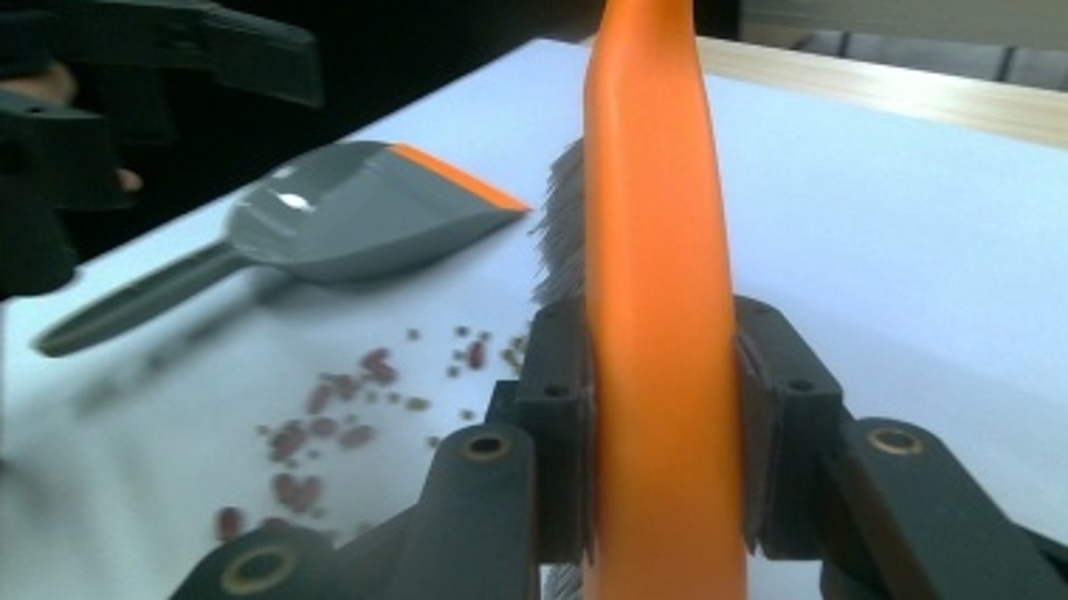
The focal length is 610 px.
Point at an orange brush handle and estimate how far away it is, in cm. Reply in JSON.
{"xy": [666, 576], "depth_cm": 7.9}
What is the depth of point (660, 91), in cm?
9.5
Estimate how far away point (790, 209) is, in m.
0.324
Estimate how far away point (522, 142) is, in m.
0.452
